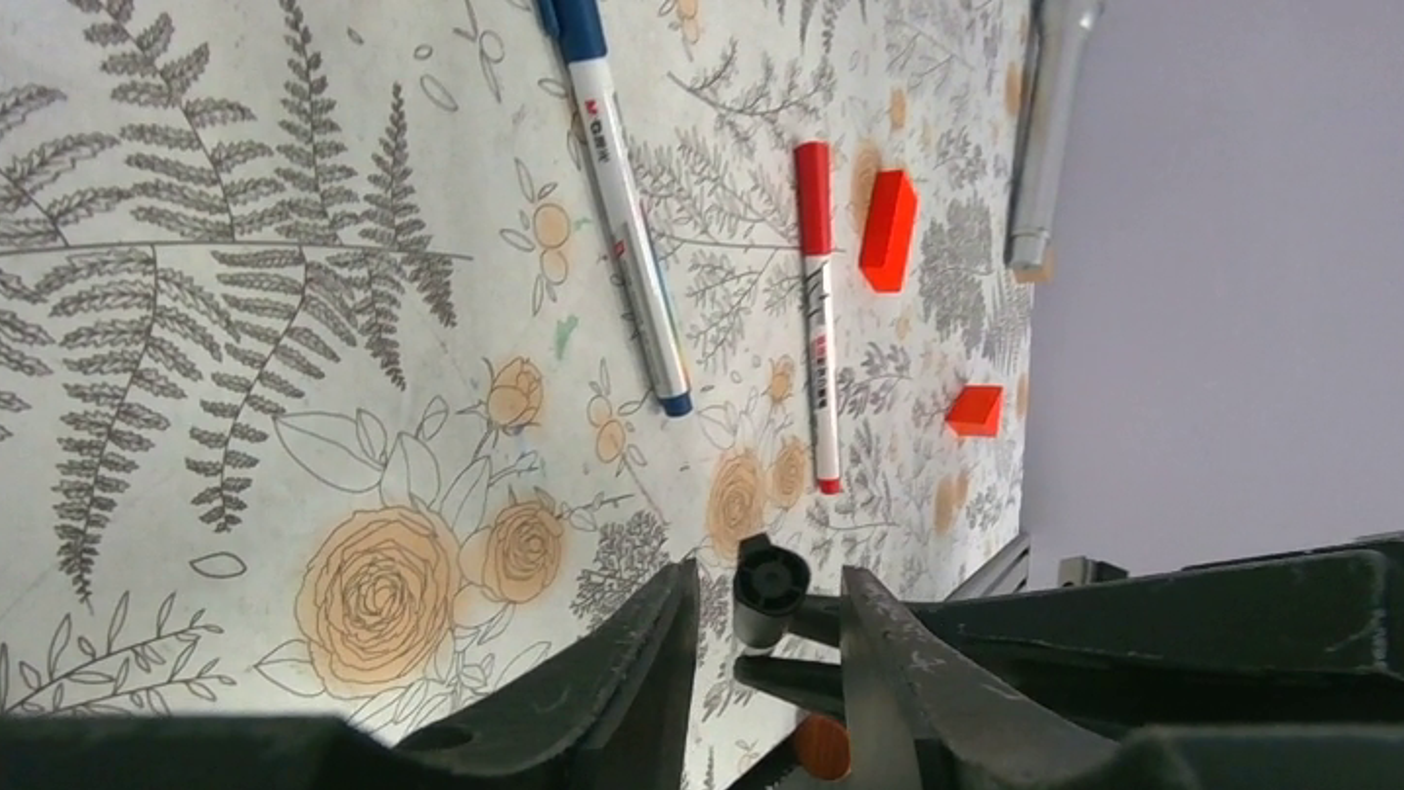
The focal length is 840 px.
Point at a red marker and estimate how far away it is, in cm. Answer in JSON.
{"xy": [816, 151], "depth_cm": 31.7}
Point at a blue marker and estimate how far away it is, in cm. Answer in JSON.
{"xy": [654, 311], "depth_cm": 23.9}
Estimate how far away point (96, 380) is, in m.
0.129
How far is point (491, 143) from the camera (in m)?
0.193
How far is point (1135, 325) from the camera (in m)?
0.714
